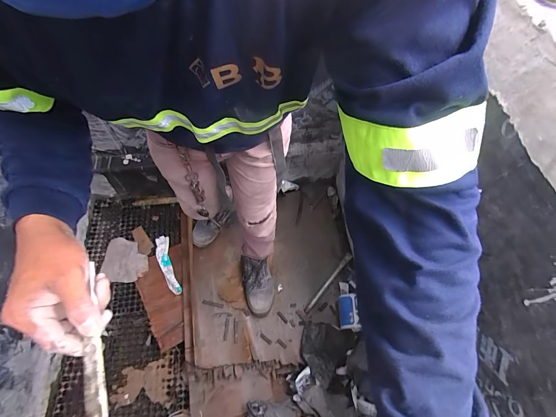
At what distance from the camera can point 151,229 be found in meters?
1.396

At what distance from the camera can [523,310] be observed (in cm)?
46.5

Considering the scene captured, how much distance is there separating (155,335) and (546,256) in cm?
118.8

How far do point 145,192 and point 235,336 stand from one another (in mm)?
850

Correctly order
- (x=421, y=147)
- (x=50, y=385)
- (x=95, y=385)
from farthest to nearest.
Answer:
(x=50, y=385) > (x=95, y=385) > (x=421, y=147)

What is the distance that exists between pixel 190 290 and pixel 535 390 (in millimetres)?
1055

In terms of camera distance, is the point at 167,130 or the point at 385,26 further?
the point at 167,130

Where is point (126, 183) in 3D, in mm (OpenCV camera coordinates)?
(-729, -121, 1417)

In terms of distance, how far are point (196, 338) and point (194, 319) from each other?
6.7cm

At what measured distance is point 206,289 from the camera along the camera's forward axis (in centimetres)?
121.3

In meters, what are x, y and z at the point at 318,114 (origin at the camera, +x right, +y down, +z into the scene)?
(0.168, -0.388, 1.215)

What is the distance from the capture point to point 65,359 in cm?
113.4

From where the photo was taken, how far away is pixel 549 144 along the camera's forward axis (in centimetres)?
40.5

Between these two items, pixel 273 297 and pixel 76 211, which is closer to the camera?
pixel 76 211

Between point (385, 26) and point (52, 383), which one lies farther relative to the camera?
point (52, 383)

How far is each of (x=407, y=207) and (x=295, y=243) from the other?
1.113m

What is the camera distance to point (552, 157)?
0.403m

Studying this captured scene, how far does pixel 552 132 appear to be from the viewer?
15.71 inches

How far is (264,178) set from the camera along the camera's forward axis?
0.728m

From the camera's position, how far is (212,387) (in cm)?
106.3

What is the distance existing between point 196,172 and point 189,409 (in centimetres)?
88.6

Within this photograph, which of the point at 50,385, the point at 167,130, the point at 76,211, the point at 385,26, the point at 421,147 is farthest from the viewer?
the point at 50,385

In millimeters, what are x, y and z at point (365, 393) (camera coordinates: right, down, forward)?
(289, 612, 973)
